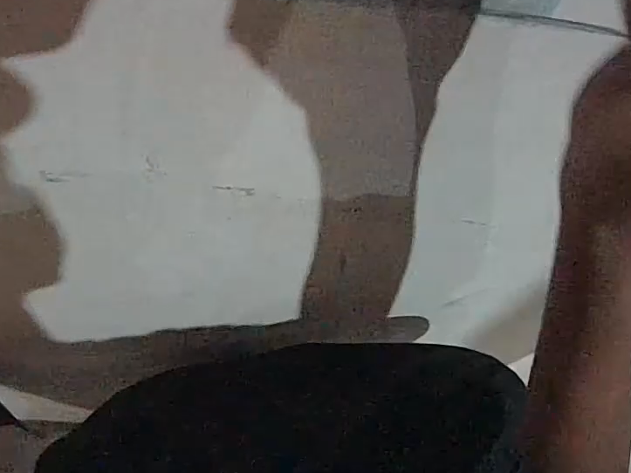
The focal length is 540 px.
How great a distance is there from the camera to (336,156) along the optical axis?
0.278m

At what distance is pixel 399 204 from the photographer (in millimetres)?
326

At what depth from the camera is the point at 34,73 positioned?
0.198m

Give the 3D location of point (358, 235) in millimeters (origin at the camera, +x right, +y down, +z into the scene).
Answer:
(28, 0, 355)

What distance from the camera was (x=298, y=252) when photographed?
361 millimetres

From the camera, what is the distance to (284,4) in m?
0.192

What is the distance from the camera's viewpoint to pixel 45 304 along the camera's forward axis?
1.248 feet

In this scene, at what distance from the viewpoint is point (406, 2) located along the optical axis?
19.7cm

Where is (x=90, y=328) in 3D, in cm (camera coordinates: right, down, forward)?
(-18.6, 7.7, 41.4)

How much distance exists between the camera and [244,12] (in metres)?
0.193

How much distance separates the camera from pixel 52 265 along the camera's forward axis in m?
0.334
